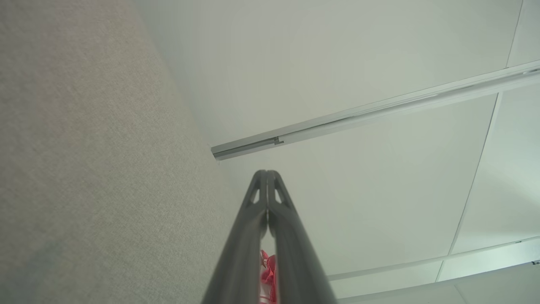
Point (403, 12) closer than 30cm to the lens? Nope.
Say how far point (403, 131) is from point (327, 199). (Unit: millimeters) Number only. 381
